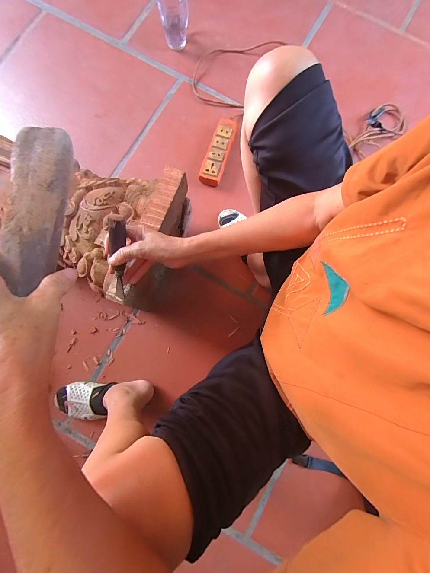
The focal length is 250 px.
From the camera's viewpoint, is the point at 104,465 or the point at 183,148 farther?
the point at 183,148

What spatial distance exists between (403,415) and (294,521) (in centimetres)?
65.1

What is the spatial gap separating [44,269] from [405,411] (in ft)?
1.026

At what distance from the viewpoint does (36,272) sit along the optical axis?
23.2 centimetres

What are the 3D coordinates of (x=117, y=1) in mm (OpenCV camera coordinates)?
(-343, -1005, 875)

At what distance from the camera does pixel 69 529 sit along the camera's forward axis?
0.486 feet

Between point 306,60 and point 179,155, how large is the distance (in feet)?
1.608

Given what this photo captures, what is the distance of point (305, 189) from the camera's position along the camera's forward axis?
38.3cm

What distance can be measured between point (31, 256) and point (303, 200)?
0.353m

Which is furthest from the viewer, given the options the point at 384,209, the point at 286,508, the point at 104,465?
the point at 286,508

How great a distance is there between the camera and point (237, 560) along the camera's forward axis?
0.275 meters

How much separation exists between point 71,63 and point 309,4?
828 millimetres

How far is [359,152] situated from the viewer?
0.756 m

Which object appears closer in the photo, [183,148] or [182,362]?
[182,362]

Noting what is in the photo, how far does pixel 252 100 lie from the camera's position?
1.167ft

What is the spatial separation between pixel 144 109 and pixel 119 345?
2.365 feet

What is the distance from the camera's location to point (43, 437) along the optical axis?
158mm

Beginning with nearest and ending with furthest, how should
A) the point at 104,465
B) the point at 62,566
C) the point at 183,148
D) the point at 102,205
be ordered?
the point at 62,566, the point at 104,465, the point at 102,205, the point at 183,148

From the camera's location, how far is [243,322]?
2.196 ft

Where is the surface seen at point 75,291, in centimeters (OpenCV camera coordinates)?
(-38.1, 1.2, 67.6)

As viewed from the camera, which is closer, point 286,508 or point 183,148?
point 286,508

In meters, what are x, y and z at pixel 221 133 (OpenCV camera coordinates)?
(0.019, -0.442, 0.714)

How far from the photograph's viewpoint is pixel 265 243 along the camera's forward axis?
0.392 meters
